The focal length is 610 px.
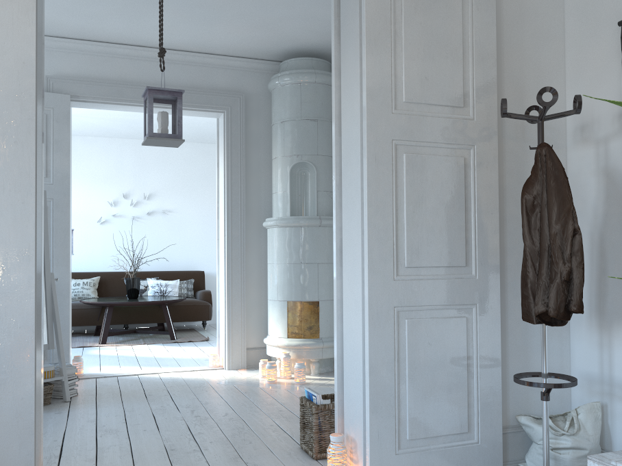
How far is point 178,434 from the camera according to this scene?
3.39 meters

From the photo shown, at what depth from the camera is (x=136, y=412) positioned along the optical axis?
153 inches

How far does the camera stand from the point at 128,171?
9.09m

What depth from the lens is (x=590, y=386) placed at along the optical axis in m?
2.86

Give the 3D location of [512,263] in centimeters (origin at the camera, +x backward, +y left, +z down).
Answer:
(-289, -97, 15)

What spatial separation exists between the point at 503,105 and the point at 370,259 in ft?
2.81

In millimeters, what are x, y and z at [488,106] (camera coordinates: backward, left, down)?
(-2784, -812, -580)

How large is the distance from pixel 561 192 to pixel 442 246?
538 mm

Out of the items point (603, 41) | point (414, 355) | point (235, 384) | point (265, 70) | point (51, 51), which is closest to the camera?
point (414, 355)

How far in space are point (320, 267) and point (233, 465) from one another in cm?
244

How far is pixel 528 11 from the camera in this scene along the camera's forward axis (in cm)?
299

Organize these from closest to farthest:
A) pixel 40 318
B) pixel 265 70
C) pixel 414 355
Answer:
1. pixel 40 318
2. pixel 414 355
3. pixel 265 70

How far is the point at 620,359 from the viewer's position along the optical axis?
269 cm

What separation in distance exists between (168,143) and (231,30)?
1.54 meters

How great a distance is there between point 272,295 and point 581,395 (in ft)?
9.38

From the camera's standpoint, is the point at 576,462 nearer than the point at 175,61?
Yes

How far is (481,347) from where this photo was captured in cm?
271

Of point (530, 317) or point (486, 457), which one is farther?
point (486, 457)

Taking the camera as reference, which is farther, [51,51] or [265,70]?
[265,70]

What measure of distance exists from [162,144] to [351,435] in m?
2.15

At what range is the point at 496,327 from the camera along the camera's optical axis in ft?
9.01

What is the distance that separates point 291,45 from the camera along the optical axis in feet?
17.2

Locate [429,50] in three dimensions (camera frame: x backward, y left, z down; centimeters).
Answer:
(-269, -53, -80)
